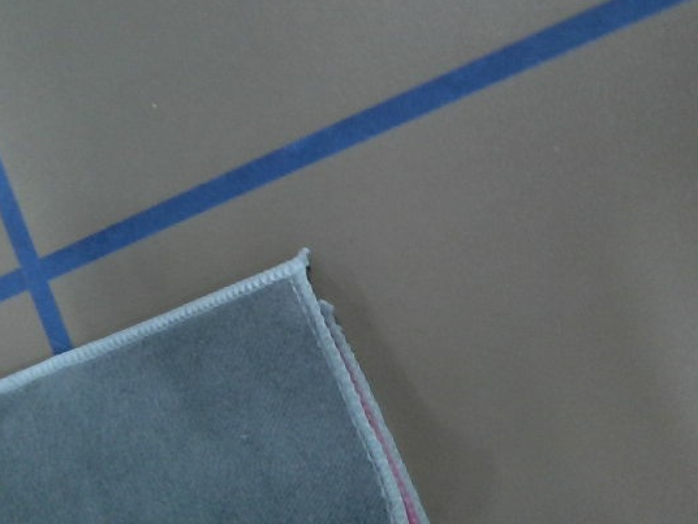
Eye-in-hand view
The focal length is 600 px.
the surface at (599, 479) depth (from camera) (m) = 0.198
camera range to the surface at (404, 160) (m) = 0.198
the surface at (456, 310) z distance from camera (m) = 0.201
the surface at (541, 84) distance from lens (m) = 0.186
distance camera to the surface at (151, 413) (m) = 0.229
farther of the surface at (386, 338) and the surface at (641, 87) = surface at (386, 338)
